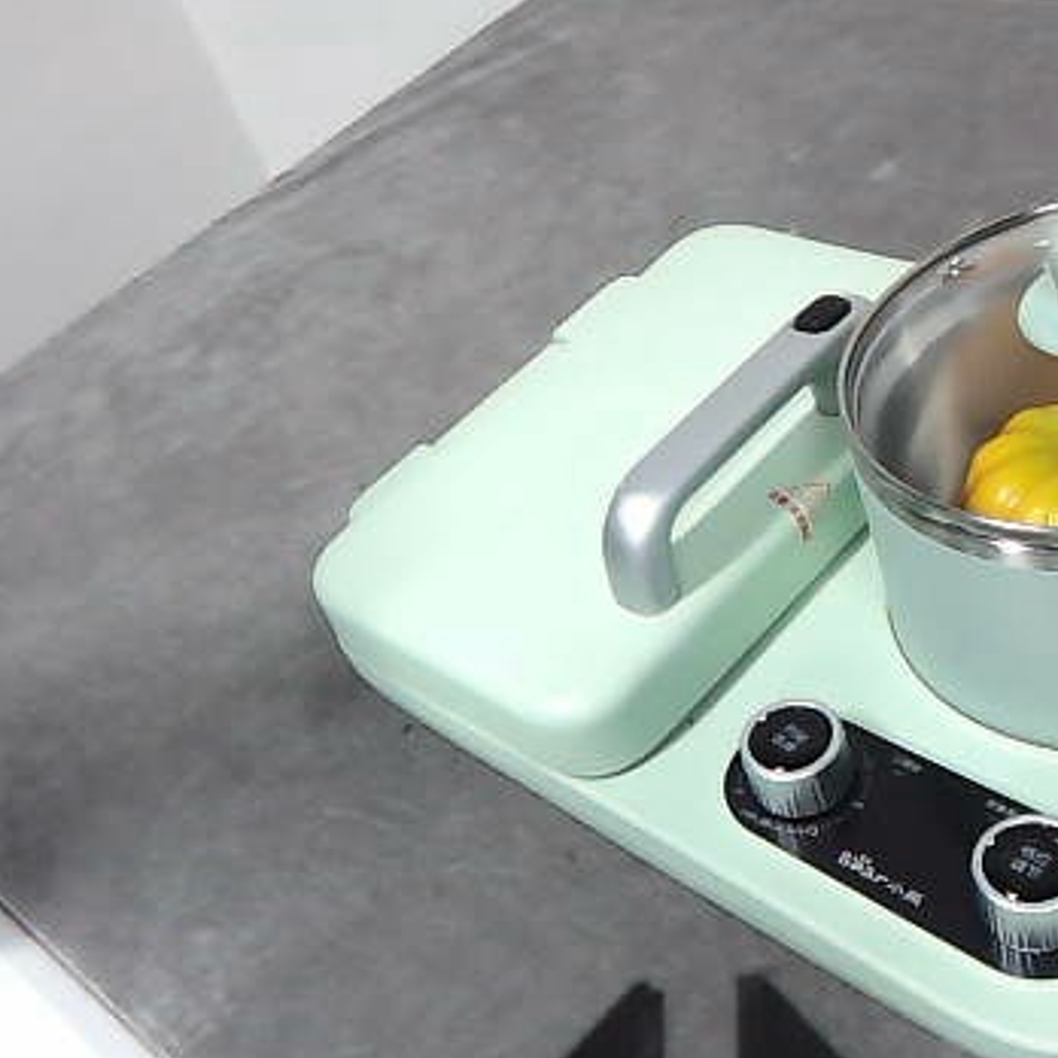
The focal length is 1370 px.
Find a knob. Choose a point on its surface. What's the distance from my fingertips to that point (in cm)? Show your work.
Where the fingertips would meet: pixel (704, 1027), depth ≈ 12.3 cm
Knob: pixel (795, 749), depth ≈ 41.8 cm
Forward = object depth − fingertip depth = 41.8 − 12.3 = 29.5 cm
Right of the fingertips ≈ 3.0 cm
Down from the fingertips ≈ -1.4 cm
Distance = √(forward² + right² + down²) = √(29.5² + 3.0² + (-1.4)²) = 29.7 cm
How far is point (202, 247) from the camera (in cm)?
91.6
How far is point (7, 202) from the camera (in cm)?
142.7
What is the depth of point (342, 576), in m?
0.51
